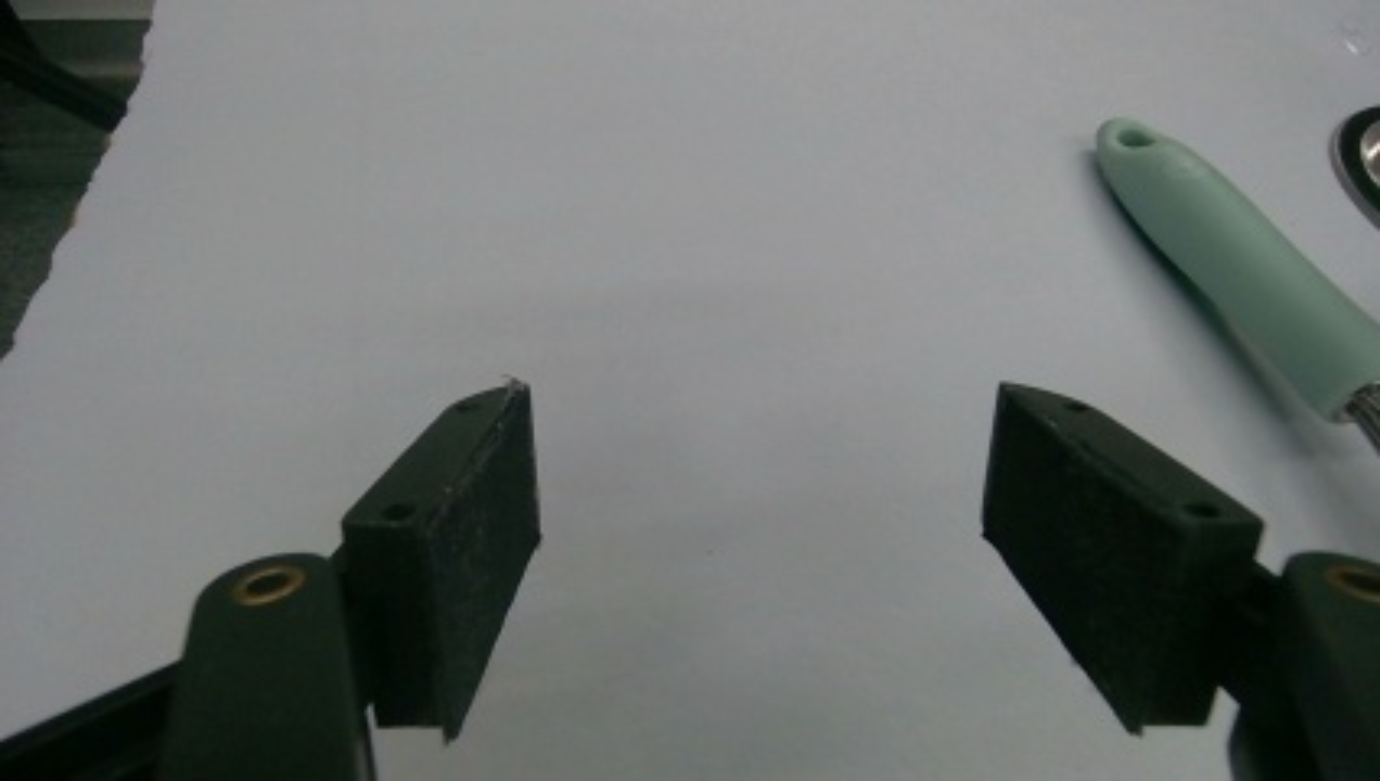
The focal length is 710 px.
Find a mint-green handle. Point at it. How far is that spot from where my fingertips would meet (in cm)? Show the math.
Where the fingertips would meet: at (750, 437), depth ≈ 11.4 cm
Mint-green handle: at (1244, 278), depth ≈ 18.9 cm
Forward = object depth - fingertip depth = 18.9 - 11.4 = 7.5 cm
Right of the fingertips ≈ 14.0 cm
Down from the fingertips ≈ -3.8 cm
Total distance = √(forward² + right² + down²) = √(7.5² + 14.0² + (-3.8)²) = 16.3 cm
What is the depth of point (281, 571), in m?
0.067
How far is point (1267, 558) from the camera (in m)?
0.161
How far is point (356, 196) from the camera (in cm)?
20.2
